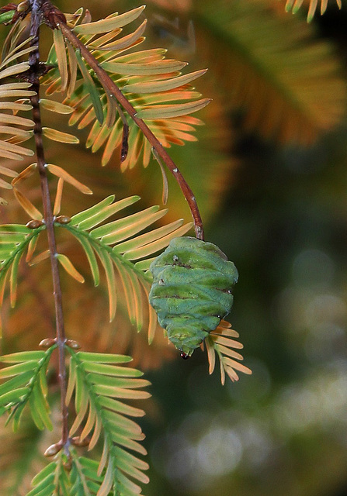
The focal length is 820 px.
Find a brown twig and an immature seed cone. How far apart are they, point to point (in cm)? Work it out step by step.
Brown twig: pixel (133, 117), depth ≈ 14.0 cm
Immature seed cone: pixel (191, 291), depth ≈ 13.9 cm
Offset across the image ≈ 3.1 cm
Depth offset = 14.0 - 13.9 = 0.1 cm
Total distance = √(offset across the image² + depth offset²) = √(3.1² + 0.1²) = 3.1 cm
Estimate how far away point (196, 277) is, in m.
0.139
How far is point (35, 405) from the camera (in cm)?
15.3
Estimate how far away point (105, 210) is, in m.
0.154
